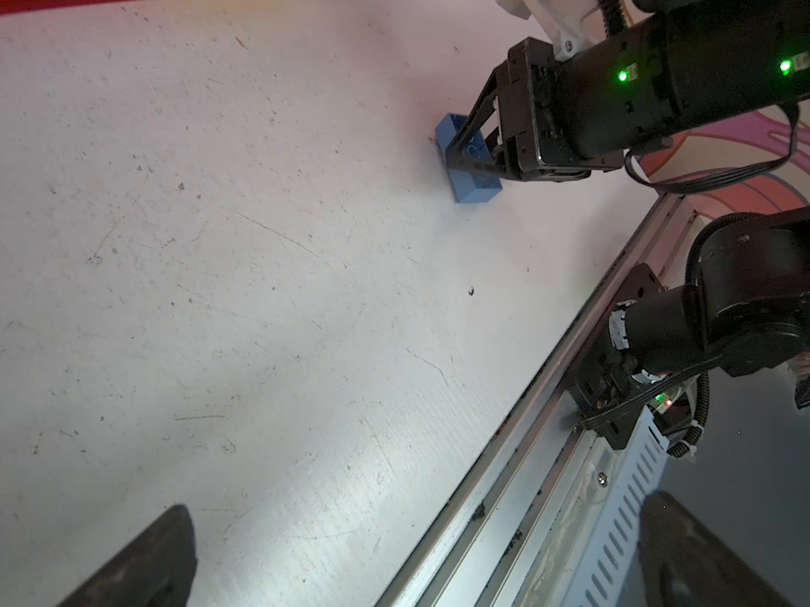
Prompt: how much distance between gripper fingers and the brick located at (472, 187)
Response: 0.260 meters.

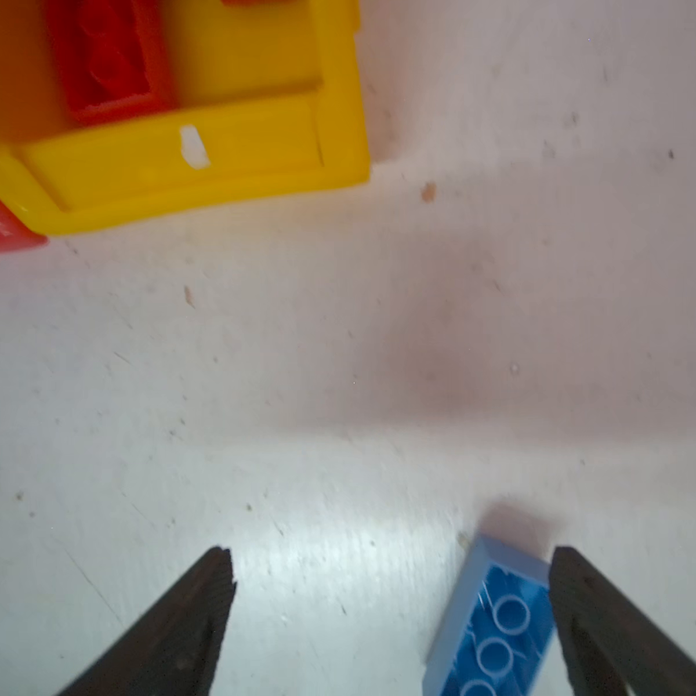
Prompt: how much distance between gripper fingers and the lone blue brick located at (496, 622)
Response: 0.075 meters.

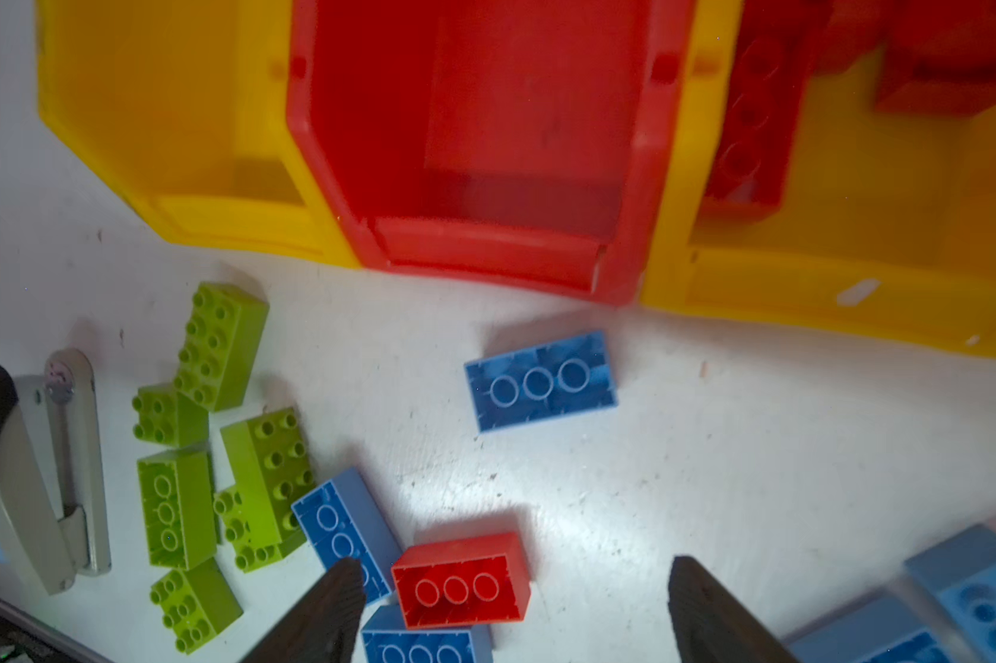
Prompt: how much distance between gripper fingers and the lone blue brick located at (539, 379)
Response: 0.093 meters.

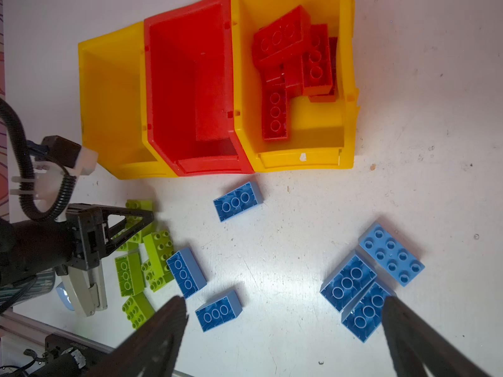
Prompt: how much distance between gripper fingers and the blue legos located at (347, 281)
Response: 0.190 meters.

